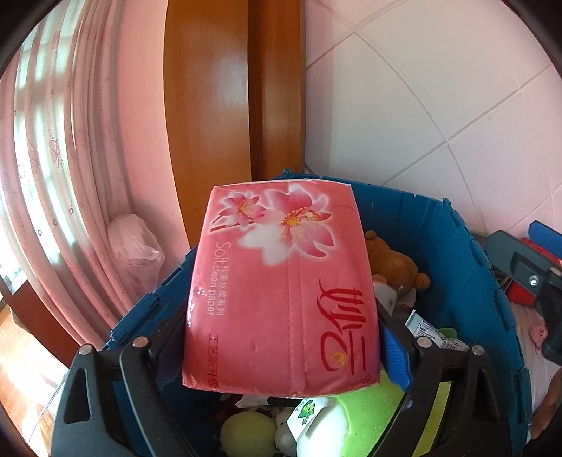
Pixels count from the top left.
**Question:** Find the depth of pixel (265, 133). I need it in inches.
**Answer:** about 19.0 inches

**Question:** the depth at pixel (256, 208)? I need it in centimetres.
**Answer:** about 12.0 centimetres

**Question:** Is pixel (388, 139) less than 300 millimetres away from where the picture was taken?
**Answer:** no

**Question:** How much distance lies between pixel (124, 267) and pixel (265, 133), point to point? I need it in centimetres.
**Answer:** about 93.9 centimetres

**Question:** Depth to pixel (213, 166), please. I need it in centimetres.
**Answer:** about 53.3 centimetres

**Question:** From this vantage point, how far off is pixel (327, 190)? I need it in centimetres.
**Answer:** about 12.5 centimetres

